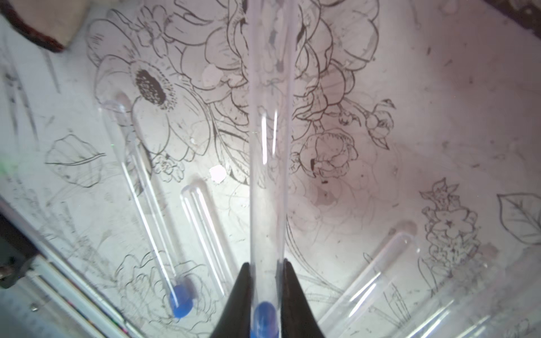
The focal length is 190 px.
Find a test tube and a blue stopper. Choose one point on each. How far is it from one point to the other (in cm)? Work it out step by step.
Test tube: pixel (128, 149), depth ≈ 13.5 cm
Blue stopper: pixel (181, 310), depth ≈ 15.3 cm
Gap across the image ≈ 12.3 cm
Depth gap = 15.3 − 13.5 = 1.8 cm
Straight-line distance = √(gap across the image² + depth gap²) = √(12.3² + 1.8²) = 12.4 cm
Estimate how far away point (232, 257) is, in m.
0.146
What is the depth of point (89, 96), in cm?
13.1
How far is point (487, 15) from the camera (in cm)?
8.4
